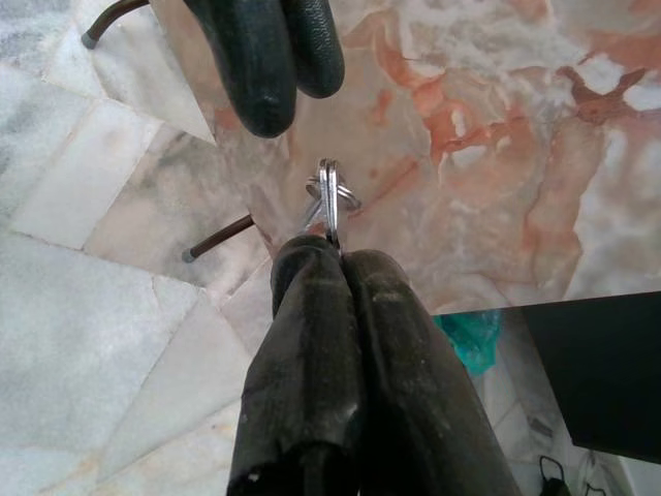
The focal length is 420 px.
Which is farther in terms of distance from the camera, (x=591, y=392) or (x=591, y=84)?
(x=591, y=392)

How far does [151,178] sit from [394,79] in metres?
0.599

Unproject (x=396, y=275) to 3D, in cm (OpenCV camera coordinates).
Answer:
(1.3, 0.6, 7.5)

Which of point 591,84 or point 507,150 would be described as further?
point 507,150

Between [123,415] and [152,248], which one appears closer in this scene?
[123,415]

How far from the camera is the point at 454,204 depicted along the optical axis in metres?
0.395

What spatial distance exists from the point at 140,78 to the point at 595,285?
879mm

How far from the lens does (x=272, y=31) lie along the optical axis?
0.349ft

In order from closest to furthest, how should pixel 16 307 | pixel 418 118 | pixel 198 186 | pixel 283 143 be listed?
pixel 418 118, pixel 283 143, pixel 16 307, pixel 198 186

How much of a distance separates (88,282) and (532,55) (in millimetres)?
748

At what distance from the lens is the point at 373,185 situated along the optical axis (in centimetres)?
45.9

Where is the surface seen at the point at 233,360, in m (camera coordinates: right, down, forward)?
(-0.185, 0.239, 0.829)

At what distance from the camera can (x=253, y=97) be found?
0.110m

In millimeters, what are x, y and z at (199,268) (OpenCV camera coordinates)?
(-255, 55, 835)

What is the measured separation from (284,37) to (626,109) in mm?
273

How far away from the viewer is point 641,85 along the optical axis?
10.51 inches

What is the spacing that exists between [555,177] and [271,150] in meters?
0.360

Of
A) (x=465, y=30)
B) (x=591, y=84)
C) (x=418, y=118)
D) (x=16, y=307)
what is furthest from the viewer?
(x=16, y=307)

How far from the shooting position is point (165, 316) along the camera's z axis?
2.571 feet

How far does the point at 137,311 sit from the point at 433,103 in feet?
2.110

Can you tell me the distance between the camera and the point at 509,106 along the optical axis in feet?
1.076

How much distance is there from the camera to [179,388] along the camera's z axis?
0.769 meters

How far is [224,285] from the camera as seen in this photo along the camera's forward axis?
85.2cm
